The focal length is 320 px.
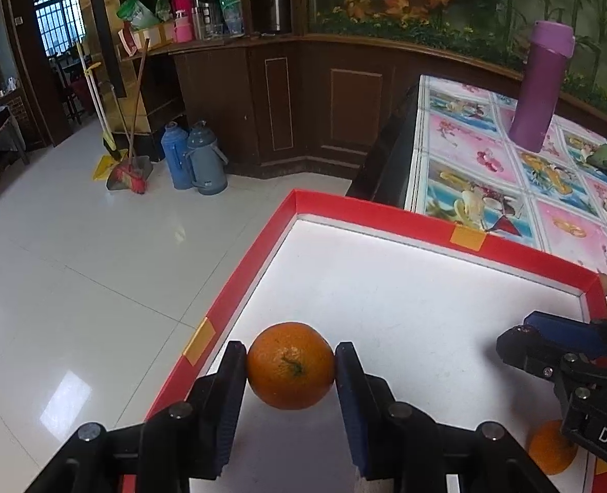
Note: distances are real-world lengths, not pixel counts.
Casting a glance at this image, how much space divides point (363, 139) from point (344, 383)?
1473mm

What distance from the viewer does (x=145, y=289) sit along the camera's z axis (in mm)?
1141

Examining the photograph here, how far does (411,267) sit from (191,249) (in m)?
1.207

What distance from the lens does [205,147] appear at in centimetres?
138.6

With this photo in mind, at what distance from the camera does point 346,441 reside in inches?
5.26

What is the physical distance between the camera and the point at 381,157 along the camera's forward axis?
0.351 meters

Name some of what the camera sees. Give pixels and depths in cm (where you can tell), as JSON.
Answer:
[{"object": "red box", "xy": [238, 281], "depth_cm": 18.3}, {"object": "picture cloth", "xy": [566, 224]}, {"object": "purple bottle", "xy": [541, 86]}]

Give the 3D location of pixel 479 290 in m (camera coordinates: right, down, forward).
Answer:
(0.123, 0.029, 0.196)

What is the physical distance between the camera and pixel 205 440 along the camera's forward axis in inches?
2.46

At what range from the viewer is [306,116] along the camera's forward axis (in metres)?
1.448

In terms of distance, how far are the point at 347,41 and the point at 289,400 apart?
136.3cm

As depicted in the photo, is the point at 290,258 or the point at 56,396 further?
the point at 56,396

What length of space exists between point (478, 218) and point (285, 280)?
0.195m

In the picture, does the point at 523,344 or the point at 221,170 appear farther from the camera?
the point at 221,170

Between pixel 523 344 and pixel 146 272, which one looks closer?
pixel 523 344

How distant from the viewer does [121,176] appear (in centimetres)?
163.9

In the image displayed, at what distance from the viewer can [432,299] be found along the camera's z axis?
192mm

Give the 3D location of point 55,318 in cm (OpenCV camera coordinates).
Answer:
(-107.4, 29.1, 103.7)
